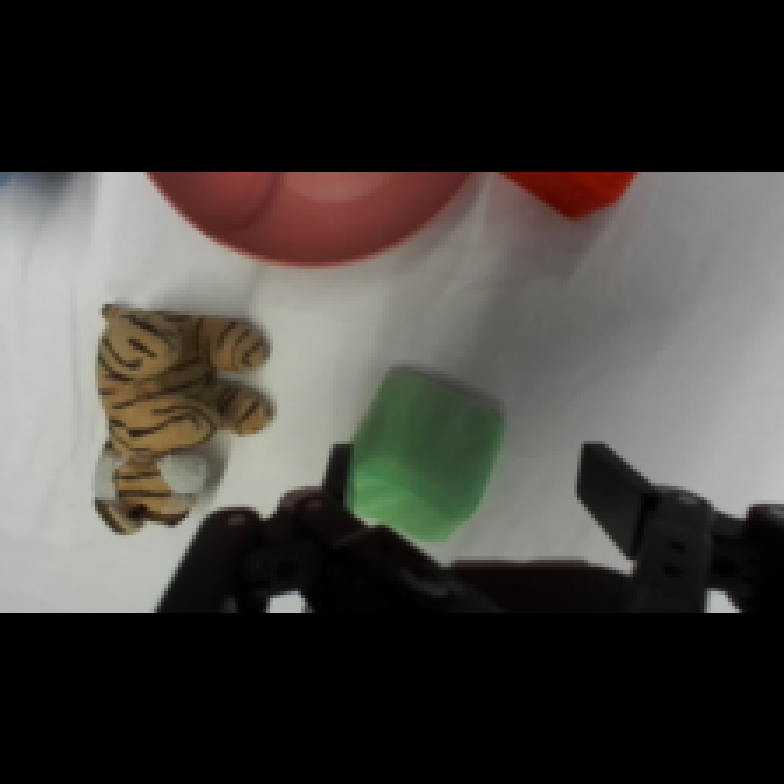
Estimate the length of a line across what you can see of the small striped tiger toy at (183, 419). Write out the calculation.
True size ≈ 11.9 cm
Edge pixels: (181, 521), (187, 318)
Size in the image = √((187 - 181)² + (521 - 318)²) = 203 px
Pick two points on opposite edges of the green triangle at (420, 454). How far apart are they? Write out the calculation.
True size ≈ 7.6 cm
Edge pixels: (357, 429), (487, 481)
Size in the image = √((487 - 357)² + (481 - 429)²) = 140 px
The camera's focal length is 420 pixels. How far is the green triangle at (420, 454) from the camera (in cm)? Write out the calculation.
Distance from the camera = focal length × true size / size in the image = 420 × 7.6 / 140 = 22.8 cm
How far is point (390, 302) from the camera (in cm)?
25.3
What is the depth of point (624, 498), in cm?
12.1
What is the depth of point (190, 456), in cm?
24.8
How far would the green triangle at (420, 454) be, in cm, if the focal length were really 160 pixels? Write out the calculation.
Distance from the camera = focal length × true size / size in the image = 160 × 7.6 / 140 = 8.7 cm
